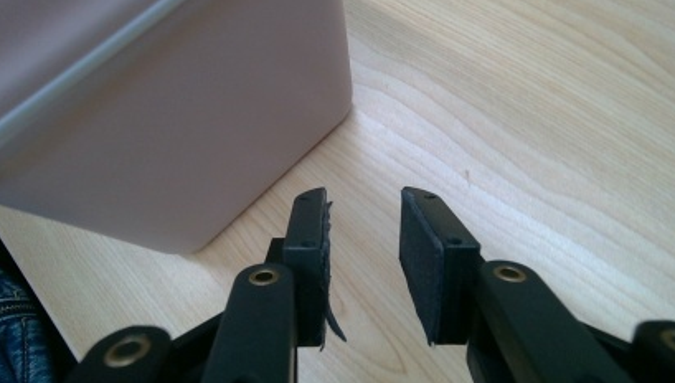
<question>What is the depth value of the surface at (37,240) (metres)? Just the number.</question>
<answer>0.22</answer>
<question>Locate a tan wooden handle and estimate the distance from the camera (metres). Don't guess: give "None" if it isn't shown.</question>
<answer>None</answer>
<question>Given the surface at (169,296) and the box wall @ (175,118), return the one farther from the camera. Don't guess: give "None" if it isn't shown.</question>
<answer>surface at (169,296)</answer>
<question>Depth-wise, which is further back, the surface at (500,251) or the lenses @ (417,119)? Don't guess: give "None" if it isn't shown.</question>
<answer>None</answer>
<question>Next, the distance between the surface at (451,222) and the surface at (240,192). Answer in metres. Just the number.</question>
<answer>0.13</answer>
